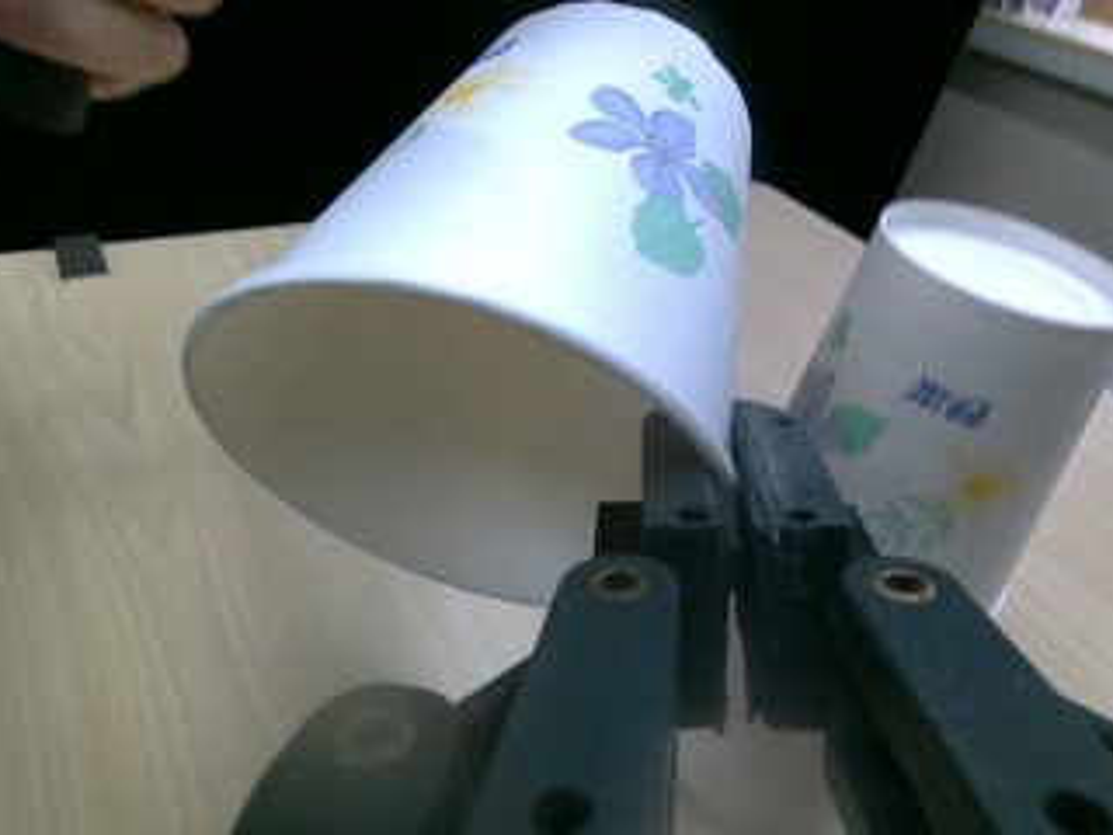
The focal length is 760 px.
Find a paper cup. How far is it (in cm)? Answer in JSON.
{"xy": [982, 321], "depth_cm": 13.5}
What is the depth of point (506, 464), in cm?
16.7
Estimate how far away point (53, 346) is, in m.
0.35
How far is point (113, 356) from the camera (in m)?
0.35
